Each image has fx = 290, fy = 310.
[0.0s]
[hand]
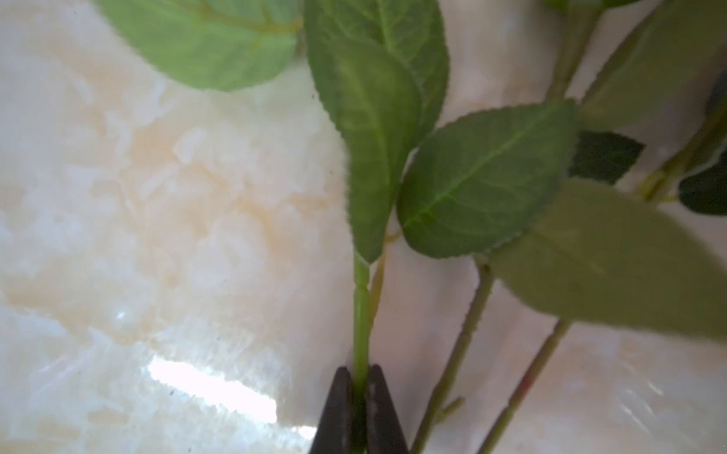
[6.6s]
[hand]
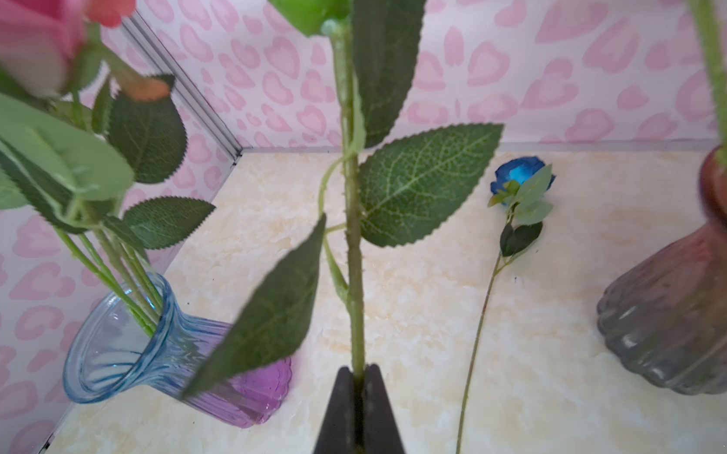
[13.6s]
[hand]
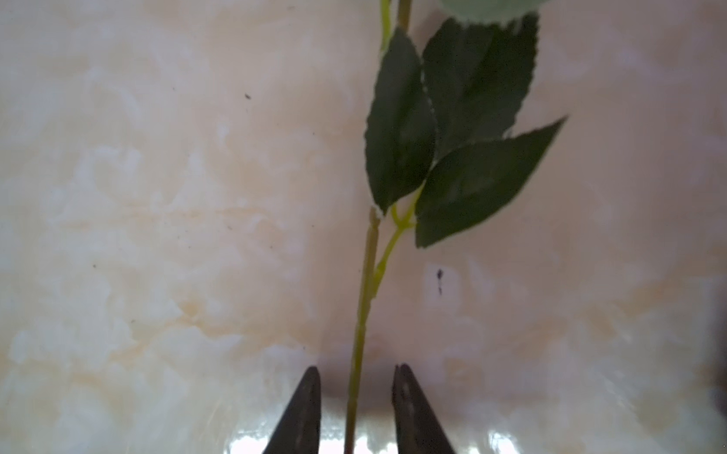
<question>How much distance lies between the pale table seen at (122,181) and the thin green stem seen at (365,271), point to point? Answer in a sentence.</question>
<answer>distance from the pale table seen at (122,181) to the thin green stem seen at (365,271) is roughly 3.5 inches</answer>
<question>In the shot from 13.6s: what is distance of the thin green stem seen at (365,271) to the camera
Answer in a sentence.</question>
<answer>The distance between the camera and the thin green stem seen at (365,271) comes out to 3.8 inches.</answer>
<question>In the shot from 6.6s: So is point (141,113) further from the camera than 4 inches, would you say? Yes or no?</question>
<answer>Yes.</answer>
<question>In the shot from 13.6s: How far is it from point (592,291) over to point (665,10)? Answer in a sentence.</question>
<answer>The real-world distance between point (592,291) and point (665,10) is approximately 3.2 inches.</answer>
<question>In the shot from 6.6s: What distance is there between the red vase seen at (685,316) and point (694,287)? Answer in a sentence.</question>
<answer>Measured in 3D, the distance from the red vase seen at (685,316) to point (694,287) is 1.0 inches.</answer>
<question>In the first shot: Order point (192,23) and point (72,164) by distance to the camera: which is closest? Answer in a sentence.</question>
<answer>Of the two, point (192,23) and point (72,164), the one nearest the camera is point (192,23).</answer>
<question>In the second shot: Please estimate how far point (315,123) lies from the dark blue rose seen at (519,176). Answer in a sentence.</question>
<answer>Taking depth into account, point (315,123) and the dark blue rose seen at (519,176) are 16.7 inches apart.</answer>
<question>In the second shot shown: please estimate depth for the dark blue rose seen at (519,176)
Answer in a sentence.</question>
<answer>The dark blue rose seen at (519,176) has a depth from the camera of 15.5 inches.</answer>
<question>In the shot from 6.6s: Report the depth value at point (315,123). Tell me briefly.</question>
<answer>The depth at point (315,123) is 25.0 inches.</answer>
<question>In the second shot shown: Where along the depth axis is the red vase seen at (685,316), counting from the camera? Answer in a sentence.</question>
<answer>The picture puts the red vase seen at (685,316) at a depth of 8.8 inches.</answer>
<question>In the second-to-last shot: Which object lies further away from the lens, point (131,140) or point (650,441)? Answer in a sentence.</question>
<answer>Of the pair point (131,140) and point (650,441), the one farther out is point (650,441).</answer>
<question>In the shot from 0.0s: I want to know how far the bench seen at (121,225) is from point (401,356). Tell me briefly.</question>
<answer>The bench seen at (121,225) and point (401,356) are 4.0 inches apart.</answer>
